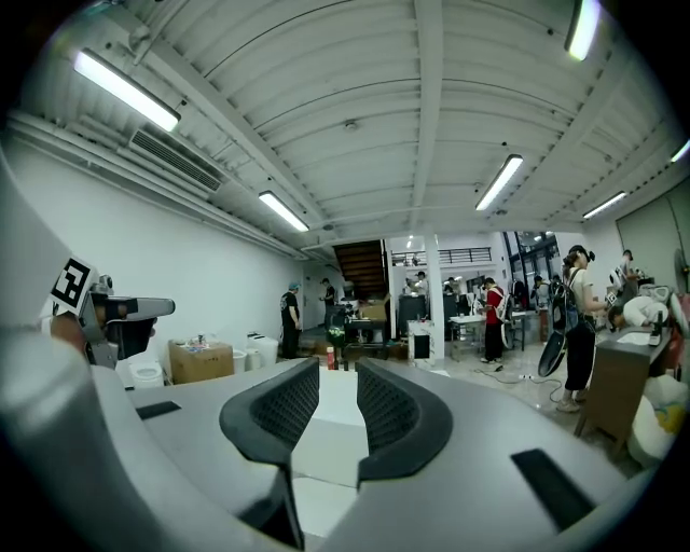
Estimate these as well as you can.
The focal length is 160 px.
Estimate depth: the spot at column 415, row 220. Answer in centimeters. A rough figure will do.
292

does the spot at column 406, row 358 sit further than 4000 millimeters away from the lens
no

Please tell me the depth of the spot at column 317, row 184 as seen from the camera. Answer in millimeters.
2178

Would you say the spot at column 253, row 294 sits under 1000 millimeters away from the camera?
no

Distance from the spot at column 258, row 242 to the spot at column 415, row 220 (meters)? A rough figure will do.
3.22

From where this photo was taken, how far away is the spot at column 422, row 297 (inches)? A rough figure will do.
129

